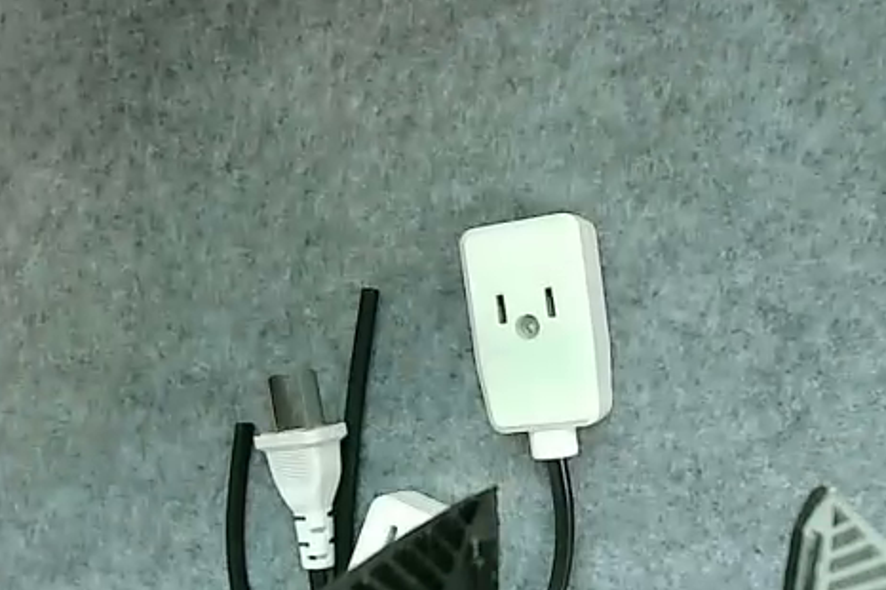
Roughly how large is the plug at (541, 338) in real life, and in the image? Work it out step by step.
True span ~ 5.5 cm
Endpoints: (525, 220), (557, 457)
Span in pixels = sqrt((557 - 525)**2 + (457 - 220)**2) = 239 px
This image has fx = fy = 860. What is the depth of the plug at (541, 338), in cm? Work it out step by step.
Distance from the camera = focal length * true span / span in pixels = 860 * 5.5 / 239 = 19.8 cm
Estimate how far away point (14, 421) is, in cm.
26.0
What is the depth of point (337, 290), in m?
0.23
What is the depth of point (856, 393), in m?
0.19
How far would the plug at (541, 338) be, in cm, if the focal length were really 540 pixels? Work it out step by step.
Distance from the camera = focal length * true span / span in pixels = 540 * 5.5 / 239 = 12.4 cm
